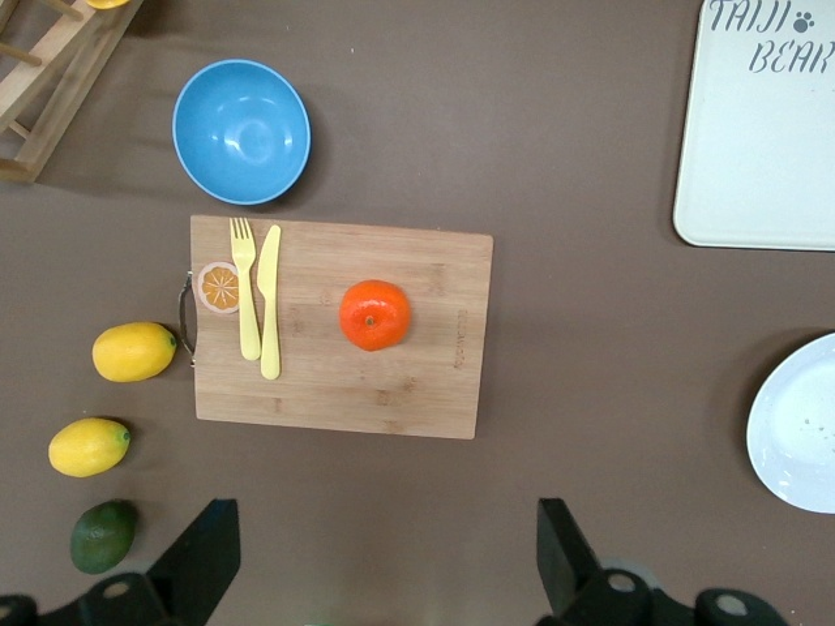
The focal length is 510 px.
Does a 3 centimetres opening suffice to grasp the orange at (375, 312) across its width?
No
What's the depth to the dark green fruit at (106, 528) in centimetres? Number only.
57.8
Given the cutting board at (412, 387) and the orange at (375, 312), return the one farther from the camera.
cutting board
